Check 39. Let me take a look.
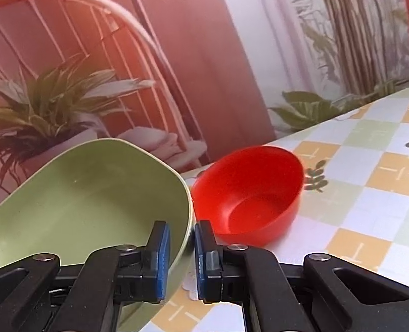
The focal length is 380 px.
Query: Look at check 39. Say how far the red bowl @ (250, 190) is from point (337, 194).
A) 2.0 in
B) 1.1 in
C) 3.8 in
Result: C
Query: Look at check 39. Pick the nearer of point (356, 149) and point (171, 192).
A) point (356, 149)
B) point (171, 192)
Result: B
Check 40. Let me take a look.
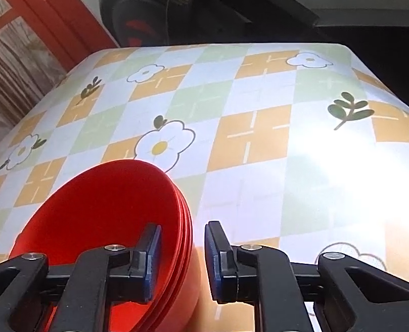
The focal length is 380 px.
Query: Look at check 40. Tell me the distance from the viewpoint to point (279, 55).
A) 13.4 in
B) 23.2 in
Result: A
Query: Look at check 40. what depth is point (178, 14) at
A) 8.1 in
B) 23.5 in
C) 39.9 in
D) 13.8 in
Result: B
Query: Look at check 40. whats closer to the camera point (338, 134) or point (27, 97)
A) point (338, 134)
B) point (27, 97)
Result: A
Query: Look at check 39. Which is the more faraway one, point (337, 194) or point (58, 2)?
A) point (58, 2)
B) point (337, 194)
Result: A
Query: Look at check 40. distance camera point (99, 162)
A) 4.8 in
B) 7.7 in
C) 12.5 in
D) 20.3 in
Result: C
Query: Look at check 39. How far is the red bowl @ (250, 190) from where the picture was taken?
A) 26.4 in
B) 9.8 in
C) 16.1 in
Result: C
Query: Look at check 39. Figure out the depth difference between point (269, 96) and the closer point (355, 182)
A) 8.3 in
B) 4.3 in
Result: A
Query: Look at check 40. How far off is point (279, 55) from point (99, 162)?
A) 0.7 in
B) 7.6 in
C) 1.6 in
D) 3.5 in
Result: B
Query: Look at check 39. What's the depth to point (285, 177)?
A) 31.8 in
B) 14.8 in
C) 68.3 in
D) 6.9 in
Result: B
